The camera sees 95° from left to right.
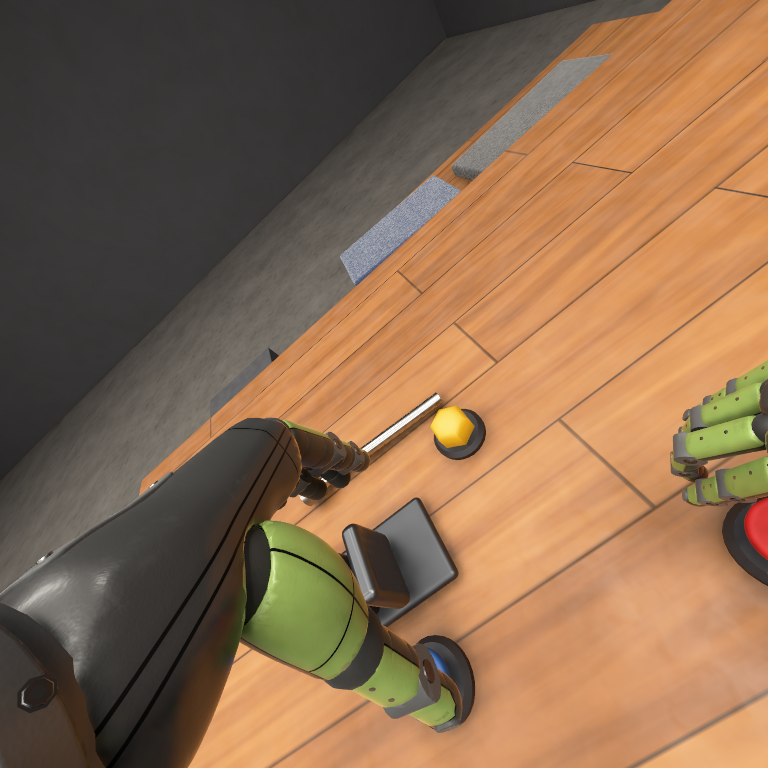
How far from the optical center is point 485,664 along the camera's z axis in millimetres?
354

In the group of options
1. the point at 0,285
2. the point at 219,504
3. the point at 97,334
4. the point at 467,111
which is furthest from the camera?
the point at 97,334

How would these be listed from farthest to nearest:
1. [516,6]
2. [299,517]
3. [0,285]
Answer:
[0,285], [516,6], [299,517]

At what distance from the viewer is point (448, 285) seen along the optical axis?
2.246 feet

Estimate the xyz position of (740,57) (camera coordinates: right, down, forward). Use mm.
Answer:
(578, -530, 568)

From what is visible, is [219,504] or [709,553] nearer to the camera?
[219,504]

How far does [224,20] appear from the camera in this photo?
138.90 inches

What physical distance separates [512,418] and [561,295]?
21.1 centimetres

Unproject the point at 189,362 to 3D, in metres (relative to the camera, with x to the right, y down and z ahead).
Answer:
(-1.939, -0.214, 3.489)

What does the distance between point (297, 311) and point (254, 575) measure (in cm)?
278.9

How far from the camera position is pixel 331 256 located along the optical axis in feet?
9.493

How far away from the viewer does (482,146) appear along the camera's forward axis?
1312 mm

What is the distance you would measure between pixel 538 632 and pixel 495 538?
93 mm

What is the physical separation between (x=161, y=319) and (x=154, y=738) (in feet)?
19.462

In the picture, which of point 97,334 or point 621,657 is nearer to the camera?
point 621,657

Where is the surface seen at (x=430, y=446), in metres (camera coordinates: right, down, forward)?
(0.069, 0.093, 0.520)

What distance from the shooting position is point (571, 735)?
29.7 centimetres

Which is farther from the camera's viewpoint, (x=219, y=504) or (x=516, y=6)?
(x=516, y=6)

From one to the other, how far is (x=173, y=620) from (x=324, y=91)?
541.9 centimetres

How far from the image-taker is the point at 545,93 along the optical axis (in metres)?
1.254

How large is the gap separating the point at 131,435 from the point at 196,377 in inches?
36.19

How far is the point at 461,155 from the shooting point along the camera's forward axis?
1.473 m

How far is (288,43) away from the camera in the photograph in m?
3.792
